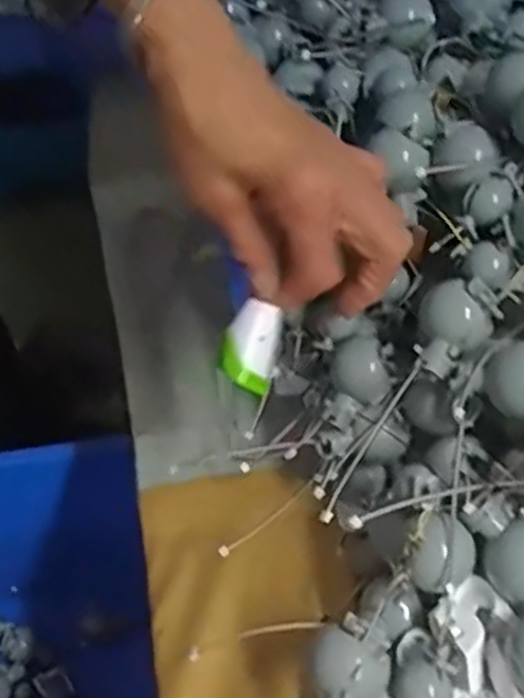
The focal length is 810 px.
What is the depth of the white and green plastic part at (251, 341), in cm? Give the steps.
Endpoints: (262, 300), (239, 387)
Real span: about 4.5 cm
Apparent span = sqrt((262 - 239)^2 + (387 - 300)^2) = 90 px
Depth = focal length * real span / apparent span = 810 * 4.5 / 90 = 40.5 cm
